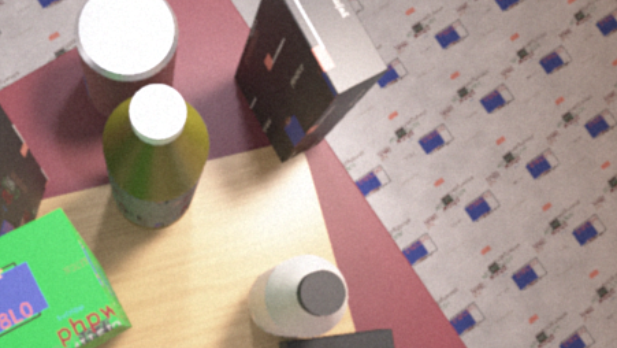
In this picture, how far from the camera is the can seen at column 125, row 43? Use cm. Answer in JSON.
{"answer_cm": 47.1}

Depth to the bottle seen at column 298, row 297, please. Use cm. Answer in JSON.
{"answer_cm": 43.9}

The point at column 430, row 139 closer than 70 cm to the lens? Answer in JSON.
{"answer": false}

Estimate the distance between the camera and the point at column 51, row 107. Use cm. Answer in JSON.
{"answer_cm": 55.7}

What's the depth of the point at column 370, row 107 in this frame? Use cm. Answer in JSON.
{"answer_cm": 140.7}

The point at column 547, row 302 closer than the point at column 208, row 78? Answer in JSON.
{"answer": false}

